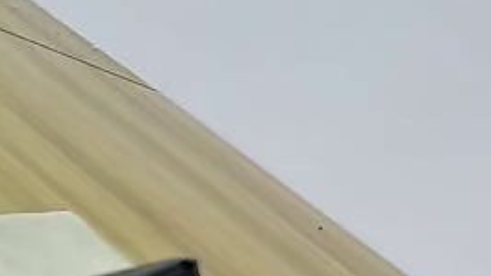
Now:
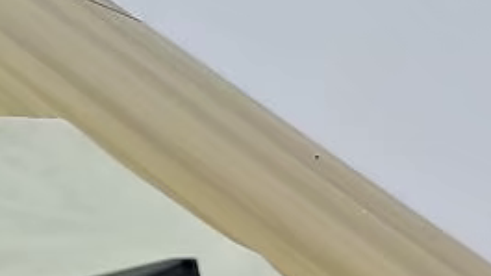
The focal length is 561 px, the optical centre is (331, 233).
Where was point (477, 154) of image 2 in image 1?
[478, 236]
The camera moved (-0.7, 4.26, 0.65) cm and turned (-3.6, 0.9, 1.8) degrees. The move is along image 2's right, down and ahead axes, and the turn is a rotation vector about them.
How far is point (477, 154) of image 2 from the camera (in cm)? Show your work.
In image 1: (478, 236)
Lens distortion: small
Corrected for the turn = (478, 236) rotated by (3.6, -0.9, -1.8) degrees = (468, 196)
Parallax in y = 196 - 154 = 42 px
Pixels from centre = 196 - 233 = -37 px
Depth = (focal length * move down - pixels from centre * move ahead) / parallax = (561 * 4.26 - (-37) * 0.65) / 42 = (2389.86 - (-24.05)) / 42 = 2413.91 / 42 = 57.5 cm
